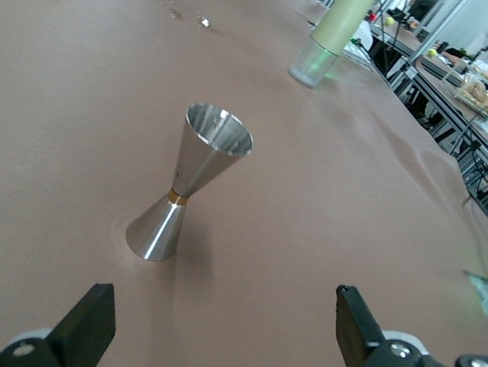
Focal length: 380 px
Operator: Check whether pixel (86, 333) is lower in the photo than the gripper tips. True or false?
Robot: True.
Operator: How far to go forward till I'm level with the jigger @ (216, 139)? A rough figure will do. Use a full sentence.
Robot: Along the tool axis, the jigger @ (216, 139) sits beyond the tool tip by 9 centimeters.
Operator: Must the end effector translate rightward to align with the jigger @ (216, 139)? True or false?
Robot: False.
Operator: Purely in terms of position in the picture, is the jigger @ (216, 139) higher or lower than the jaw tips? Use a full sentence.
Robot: In the picture, the jigger @ (216, 139) appears higher than the jaw tips.
